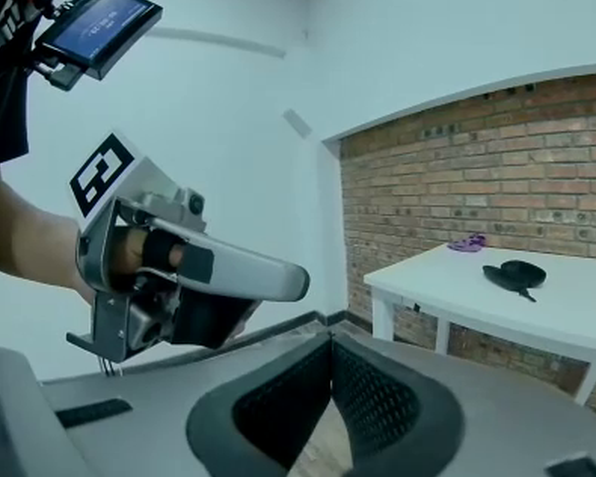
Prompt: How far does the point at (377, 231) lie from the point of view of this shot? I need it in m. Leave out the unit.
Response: 1.40

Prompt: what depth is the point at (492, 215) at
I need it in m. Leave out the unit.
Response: 0.78

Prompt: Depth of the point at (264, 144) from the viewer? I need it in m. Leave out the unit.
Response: 1.52

